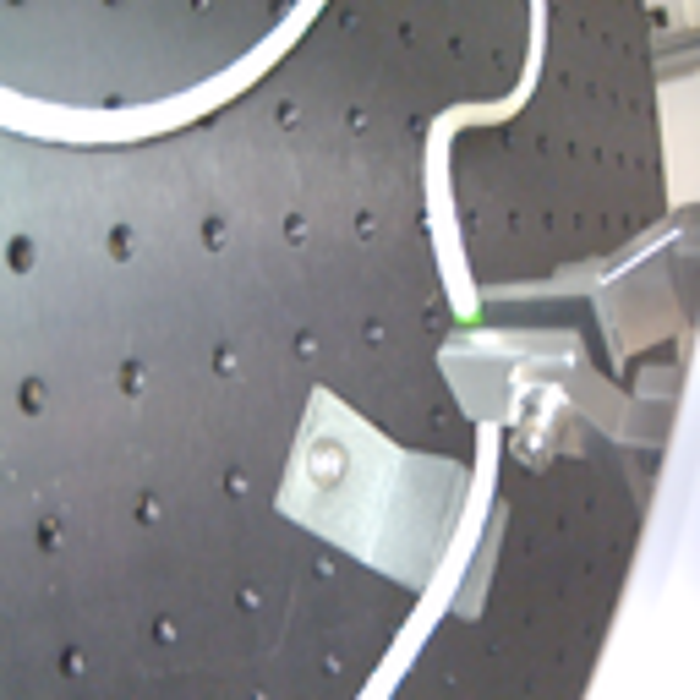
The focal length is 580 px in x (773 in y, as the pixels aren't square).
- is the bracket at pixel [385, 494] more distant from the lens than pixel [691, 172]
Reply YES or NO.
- NO
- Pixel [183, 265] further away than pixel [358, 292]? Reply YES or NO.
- NO
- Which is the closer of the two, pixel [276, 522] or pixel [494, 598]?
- Pixel [276, 522]
